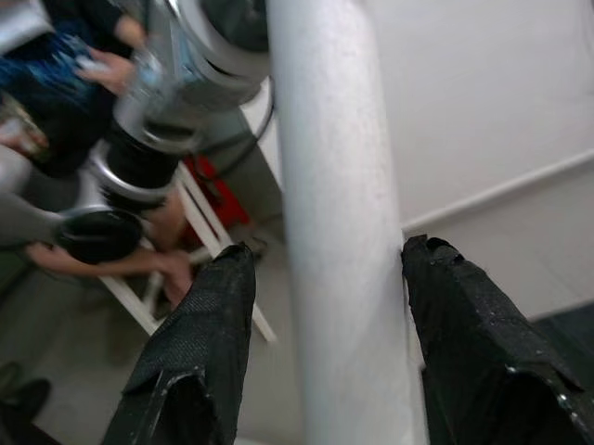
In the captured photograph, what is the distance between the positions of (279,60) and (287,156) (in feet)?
0.094

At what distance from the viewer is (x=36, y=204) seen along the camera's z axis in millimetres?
297

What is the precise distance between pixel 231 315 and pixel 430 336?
0.044 meters

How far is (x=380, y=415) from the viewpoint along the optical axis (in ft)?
0.298

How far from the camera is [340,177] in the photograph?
0.315 feet

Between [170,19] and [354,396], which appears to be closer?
[354,396]

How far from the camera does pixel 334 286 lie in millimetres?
94

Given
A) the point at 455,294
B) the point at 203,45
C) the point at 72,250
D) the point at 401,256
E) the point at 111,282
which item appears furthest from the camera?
the point at 111,282

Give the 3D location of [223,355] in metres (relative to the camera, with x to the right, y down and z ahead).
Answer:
(-0.013, 0.025, 0.067)

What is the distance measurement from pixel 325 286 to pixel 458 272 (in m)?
0.033

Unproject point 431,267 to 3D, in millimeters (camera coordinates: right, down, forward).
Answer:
(30, 11, 83)

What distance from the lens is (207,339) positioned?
6.5 centimetres

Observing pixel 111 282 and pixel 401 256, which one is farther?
pixel 111 282

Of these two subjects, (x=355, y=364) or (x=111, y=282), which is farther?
(x=111, y=282)

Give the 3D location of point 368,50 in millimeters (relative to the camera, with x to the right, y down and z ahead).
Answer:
(20, -47, 102)

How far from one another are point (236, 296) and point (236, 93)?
6.96 inches

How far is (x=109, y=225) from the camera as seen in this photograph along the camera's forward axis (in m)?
0.313

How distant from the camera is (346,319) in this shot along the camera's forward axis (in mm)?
93

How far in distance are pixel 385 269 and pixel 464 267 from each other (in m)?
0.023

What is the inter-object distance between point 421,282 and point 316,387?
0.038 m

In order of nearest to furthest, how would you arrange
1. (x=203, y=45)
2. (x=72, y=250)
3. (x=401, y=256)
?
1. (x=401, y=256)
2. (x=203, y=45)
3. (x=72, y=250)

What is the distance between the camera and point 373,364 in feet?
0.299

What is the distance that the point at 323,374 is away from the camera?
94mm
